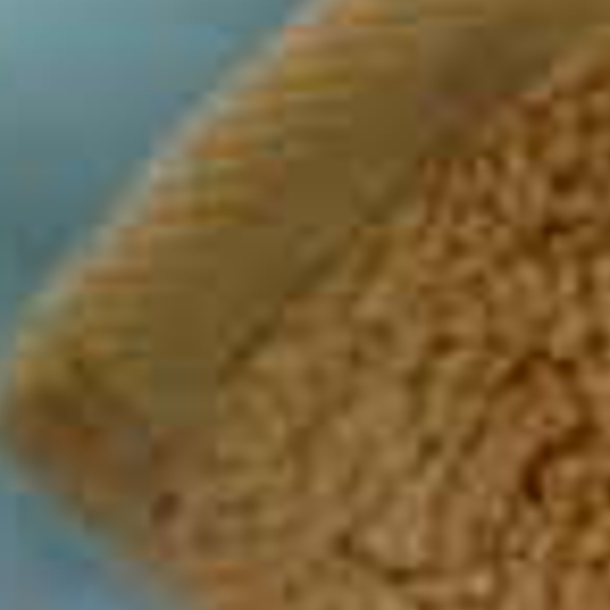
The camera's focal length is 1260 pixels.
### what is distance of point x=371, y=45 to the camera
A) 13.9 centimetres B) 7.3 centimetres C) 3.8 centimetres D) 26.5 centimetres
B

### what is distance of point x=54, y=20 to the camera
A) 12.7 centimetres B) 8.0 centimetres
B

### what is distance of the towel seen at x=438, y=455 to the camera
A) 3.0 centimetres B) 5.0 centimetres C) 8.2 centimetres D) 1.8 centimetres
C

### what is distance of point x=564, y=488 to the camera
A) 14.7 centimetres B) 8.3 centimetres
B

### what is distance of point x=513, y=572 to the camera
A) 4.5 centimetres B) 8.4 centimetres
B

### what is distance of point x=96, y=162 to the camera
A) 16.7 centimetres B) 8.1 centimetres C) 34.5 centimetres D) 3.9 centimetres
B

